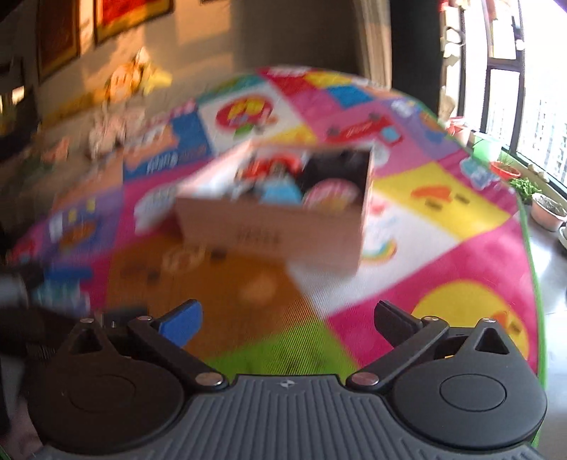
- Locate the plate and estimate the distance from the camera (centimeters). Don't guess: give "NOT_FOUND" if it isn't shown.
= NOT_FOUND
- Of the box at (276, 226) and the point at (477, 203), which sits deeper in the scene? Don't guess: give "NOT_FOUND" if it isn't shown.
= point at (477, 203)
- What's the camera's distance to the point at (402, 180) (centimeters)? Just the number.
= 41.7
